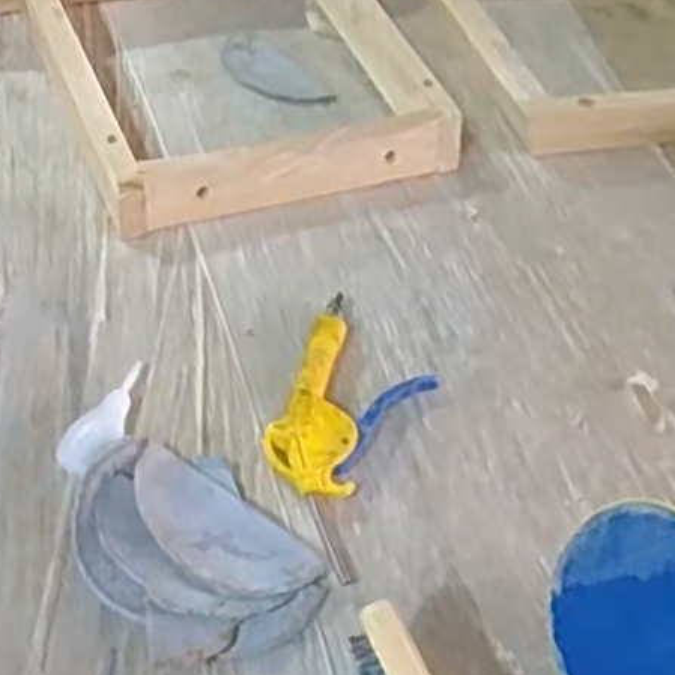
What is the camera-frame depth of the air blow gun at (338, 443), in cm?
61.8
